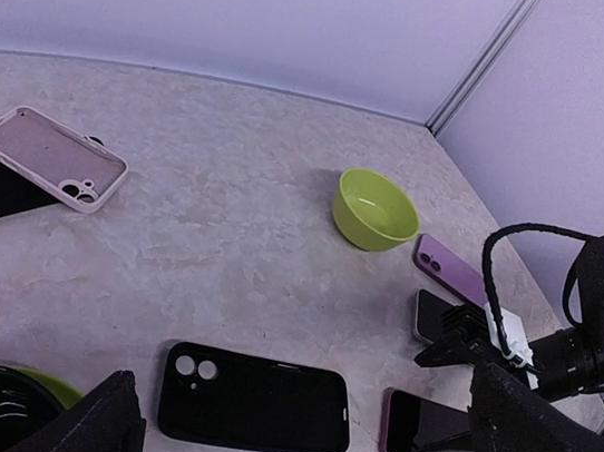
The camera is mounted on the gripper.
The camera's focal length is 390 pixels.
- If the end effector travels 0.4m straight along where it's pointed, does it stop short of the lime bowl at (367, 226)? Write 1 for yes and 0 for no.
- 0
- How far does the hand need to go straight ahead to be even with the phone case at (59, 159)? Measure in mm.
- approx. 245mm
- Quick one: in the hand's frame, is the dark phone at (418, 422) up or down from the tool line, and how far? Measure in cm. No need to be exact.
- down: 24cm
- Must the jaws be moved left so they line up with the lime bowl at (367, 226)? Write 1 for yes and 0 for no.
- 0
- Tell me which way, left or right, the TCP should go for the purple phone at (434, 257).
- right
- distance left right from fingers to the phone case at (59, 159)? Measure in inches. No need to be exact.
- left: 9in
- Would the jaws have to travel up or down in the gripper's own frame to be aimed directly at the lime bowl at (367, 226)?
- down
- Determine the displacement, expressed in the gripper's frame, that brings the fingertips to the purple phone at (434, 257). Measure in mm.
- right: 181mm / down: 205mm / forward: 357mm
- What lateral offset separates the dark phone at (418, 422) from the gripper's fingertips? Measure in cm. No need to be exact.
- right: 11cm
